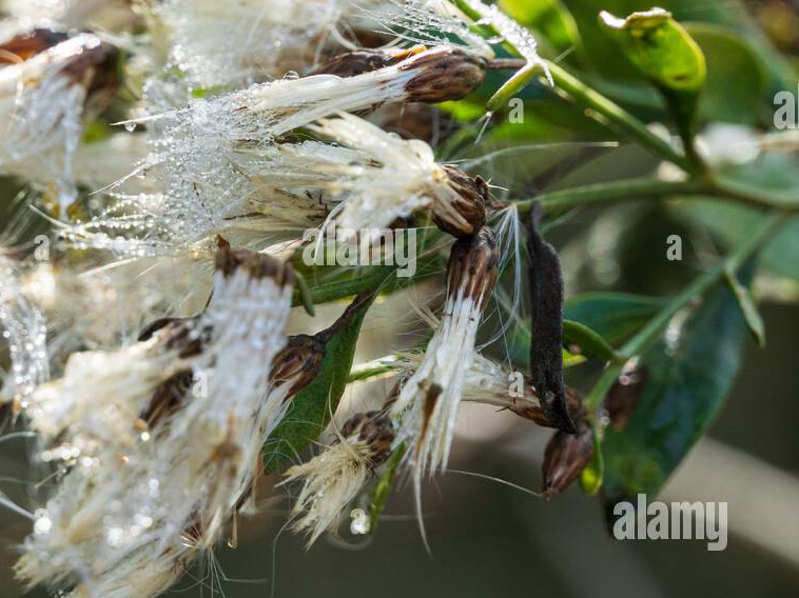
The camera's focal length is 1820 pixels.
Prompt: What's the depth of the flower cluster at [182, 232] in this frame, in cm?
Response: 10.4 centimeters.

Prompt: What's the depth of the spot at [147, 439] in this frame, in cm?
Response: 10.0 centimeters.

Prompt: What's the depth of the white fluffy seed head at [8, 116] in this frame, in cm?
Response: 11.3 centimeters.

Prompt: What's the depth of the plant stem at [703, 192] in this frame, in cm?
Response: 12.1 centimeters.

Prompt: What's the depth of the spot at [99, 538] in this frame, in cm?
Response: 10.1 centimeters.

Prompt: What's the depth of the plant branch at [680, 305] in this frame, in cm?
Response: 11.6 centimeters.

